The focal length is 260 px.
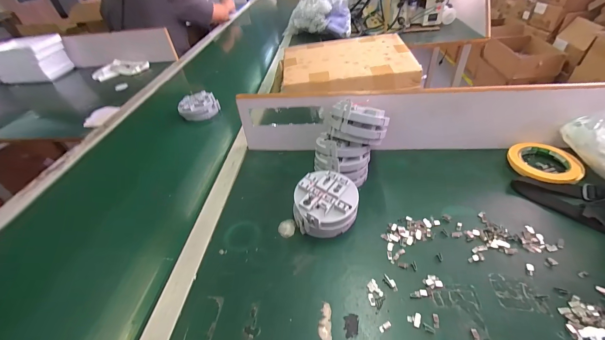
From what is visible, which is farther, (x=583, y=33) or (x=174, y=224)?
(x=583, y=33)

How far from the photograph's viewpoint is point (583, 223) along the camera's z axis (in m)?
0.399

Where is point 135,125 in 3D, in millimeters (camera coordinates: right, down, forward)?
(-569, -153, 897)

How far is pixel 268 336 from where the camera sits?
32.4 centimetres

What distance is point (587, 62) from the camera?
4.868 feet

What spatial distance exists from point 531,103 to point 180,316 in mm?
685

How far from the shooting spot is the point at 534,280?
350mm

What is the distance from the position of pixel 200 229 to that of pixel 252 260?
0.375 feet

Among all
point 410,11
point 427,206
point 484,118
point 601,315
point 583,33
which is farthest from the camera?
point 583,33

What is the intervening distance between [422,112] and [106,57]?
1442 millimetres

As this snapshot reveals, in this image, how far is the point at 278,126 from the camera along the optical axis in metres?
0.573

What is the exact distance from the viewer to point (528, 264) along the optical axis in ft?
1.196

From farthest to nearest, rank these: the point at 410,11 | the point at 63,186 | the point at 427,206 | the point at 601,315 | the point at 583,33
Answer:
the point at 583,33 → the point at 410,11 → the point at 63,186 → the point at 427,206 → the point at 601,315

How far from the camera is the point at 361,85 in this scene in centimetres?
68.0

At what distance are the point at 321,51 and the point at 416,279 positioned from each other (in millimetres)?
699

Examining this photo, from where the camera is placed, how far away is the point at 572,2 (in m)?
1.657

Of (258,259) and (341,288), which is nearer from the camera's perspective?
(341,288)

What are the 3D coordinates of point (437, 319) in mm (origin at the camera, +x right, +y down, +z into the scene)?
(167, 184, 323)

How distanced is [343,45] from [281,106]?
16.97 inches

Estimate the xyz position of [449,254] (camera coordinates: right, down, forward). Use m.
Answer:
(0.217, 0.125, 0.388)

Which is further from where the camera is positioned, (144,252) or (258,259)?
(144,252)

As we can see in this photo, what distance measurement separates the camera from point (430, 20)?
115.8cm

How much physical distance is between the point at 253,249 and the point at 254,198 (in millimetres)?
116
